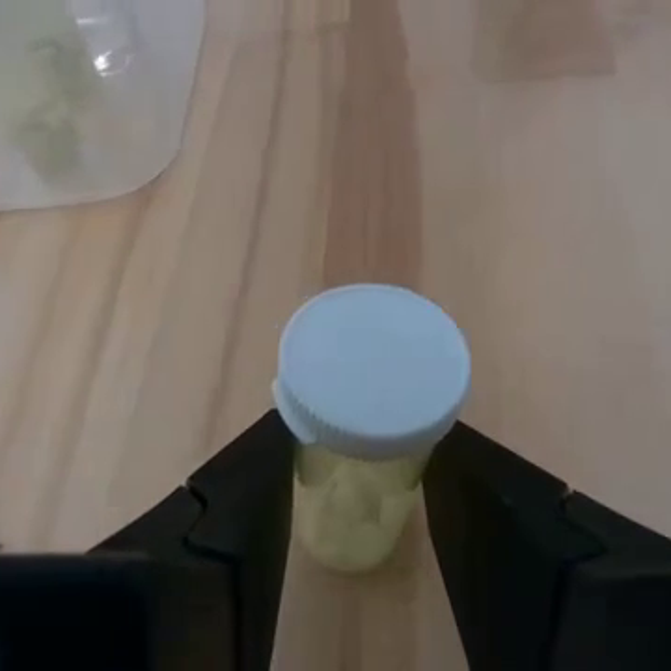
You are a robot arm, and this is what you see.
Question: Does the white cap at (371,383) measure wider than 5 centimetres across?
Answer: Nope.

